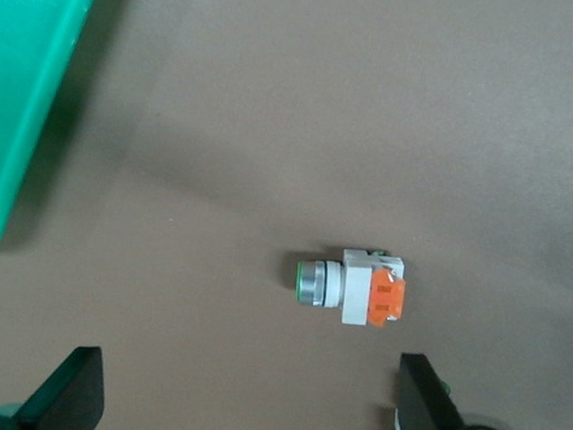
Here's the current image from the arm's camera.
Q1. Any idea how far the green tray located at (x=21, y=133) is from point (x=218, y=190), in cm? Round it. Answer in a sentence.
A1. The segment joining the green tray located at (x=21, y=133) and point (x=218, y=190) has a length of 11 cm.

Q2. Measure point (x=538, y=138) to point (x=140, y=96), straight line. (in cm) Round it. Answer in a sentence.
A2. Point (x=140, y=96) lies at a distance from point (x=538, y=138) of about 23 cm.

Q3. Measure the straight-line distance from point (x=430, y=253) to point (x=155, y=237). (in cm) Round it. Tell me briefly.
A3. As the crow flies, point (x=430, y=253) to point (x=155, y=237) is 17 cm.

Q4. How far into the scene is the green tray located at (x=21, y=133), counting from the camera, in cm? Round it. Answer in a sentence.
A4. Looking through the camera, the green tray located at (x=21, y=133) is about 27 cm away.

Q5. Can you estimate how far point (x=222, y=260) is from point (x=334, y=94), in cm? Round it. Tell me briefly.
A5. As the crow flies, point (x=334, y=94) to point (x=222, y=260) is 12 cm.

Q6. depth of point (x=140, y=96)
(in cm) Round it. Tell me briefly.
A6. The distance between the lens and point (x=140, y=96) is 29 cm.

